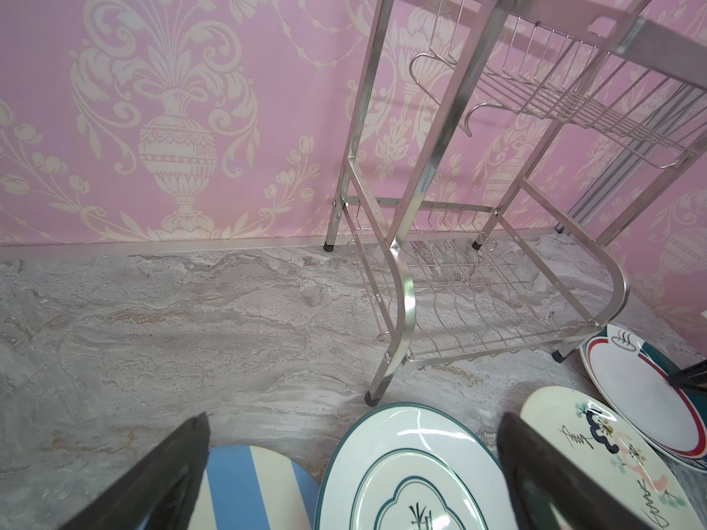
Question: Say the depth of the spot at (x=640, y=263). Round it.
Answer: About 0.68 m.

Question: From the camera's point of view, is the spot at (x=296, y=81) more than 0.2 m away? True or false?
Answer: True.

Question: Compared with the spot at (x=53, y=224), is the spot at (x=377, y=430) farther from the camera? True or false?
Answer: False.

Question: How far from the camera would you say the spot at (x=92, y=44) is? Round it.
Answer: About 0.27 m.

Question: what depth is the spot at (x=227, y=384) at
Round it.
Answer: About 0.30 m.

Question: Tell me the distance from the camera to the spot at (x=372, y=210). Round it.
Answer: About 0.30 m.

